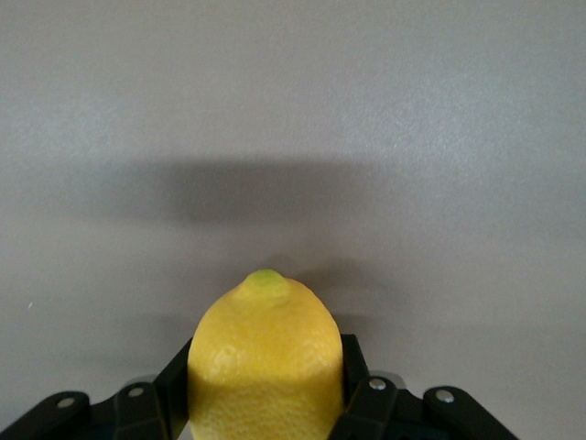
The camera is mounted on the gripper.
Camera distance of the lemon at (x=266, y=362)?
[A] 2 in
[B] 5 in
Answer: B
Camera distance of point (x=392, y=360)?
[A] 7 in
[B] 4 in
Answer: A
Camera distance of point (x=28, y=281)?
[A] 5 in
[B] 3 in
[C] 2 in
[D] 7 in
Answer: D
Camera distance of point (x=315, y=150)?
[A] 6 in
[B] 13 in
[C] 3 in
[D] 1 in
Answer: A
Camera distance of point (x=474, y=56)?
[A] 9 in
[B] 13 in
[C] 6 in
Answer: C
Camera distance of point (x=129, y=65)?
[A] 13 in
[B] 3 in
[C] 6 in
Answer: C
